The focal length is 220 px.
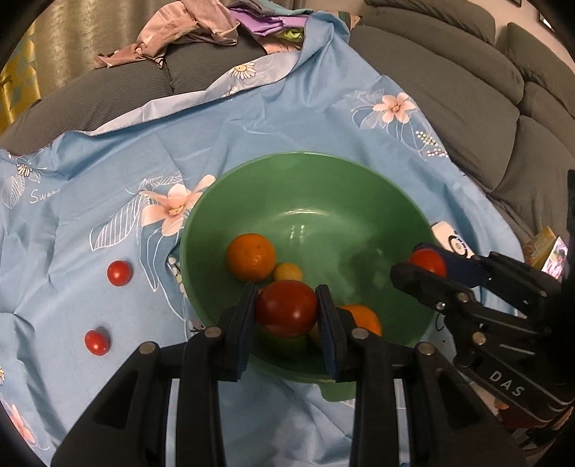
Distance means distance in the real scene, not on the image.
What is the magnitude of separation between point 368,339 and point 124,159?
1.515 feet

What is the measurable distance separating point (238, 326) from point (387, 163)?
40.8 cm

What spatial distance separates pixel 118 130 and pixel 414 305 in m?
0.563

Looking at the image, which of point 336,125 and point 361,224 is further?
point 336,125

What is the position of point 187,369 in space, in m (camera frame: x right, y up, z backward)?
(-0.032, -0.043, -0.055)

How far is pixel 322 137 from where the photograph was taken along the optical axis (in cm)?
40.9

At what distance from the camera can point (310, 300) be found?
0.333ft

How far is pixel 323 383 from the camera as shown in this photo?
0.097 meters

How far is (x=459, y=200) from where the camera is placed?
30.2cm

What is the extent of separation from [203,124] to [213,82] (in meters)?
0.141

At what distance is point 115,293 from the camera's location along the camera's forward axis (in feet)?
0.603

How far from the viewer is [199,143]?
0.345 m

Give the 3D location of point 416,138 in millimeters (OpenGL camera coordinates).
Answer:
(304, 226, -427)

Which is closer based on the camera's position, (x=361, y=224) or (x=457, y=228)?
(x=361, y=224)

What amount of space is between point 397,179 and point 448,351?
0.299m

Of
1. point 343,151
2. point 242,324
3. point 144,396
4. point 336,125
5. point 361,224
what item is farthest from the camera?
point 336,125

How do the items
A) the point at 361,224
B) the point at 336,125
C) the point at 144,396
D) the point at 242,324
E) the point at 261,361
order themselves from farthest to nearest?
the point at 336,125, the point at 361,224, the point at 261,361, the point at 242,324, the point at 144,396

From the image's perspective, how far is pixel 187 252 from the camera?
143 millimetres

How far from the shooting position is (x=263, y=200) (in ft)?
0.749

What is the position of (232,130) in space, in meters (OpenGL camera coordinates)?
(-0.095, 0.177, -0.345)

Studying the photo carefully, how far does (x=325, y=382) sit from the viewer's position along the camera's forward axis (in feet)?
0.316

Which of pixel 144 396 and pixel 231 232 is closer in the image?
pixel 144 396

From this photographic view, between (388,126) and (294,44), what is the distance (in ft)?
1.177
